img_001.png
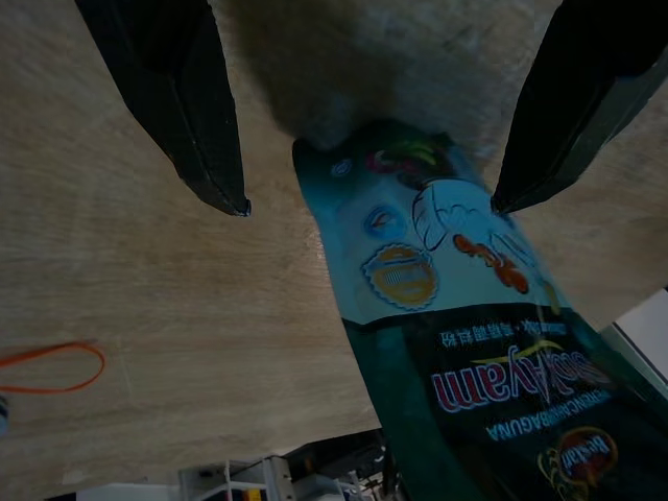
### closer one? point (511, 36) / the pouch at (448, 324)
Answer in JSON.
{"answer": "pouch at (448, 324)"}

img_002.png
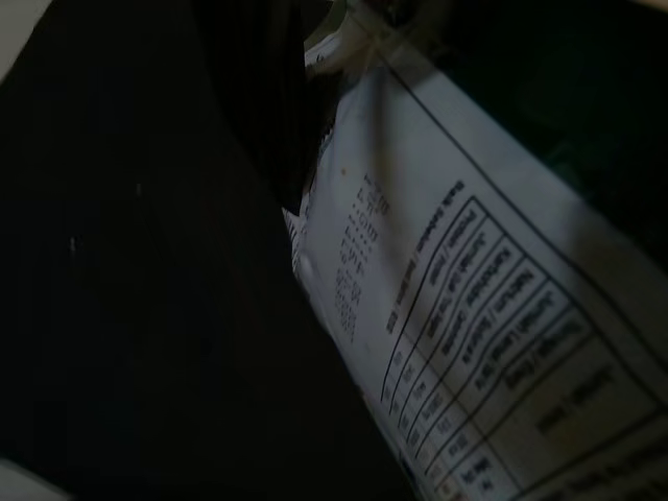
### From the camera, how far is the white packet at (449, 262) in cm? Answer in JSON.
{"answer_cm": 8}

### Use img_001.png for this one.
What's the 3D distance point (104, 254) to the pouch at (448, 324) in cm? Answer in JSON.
{"answer_cm": 13}

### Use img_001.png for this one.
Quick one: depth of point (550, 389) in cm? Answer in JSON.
{"answer_cm": 11}

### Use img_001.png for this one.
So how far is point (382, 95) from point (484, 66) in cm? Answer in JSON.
{"answer_cm": 4}

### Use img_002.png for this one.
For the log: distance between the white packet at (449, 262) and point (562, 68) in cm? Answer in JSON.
{"answer_cm": 4}

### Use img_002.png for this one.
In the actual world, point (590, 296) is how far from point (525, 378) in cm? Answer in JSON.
{"answer_cm": 2}

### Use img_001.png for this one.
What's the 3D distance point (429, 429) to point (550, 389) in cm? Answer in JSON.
{"answer_cm": 4}

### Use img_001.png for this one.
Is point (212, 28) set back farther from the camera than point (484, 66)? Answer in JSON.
{"answer": false}

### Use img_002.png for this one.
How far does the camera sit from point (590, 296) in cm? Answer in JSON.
{"answer_cm": 6}

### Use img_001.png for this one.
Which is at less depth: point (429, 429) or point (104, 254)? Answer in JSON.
{"answer": "point (429, 429)"}

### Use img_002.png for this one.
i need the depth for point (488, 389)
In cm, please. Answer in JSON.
{"answer_cm": 8}

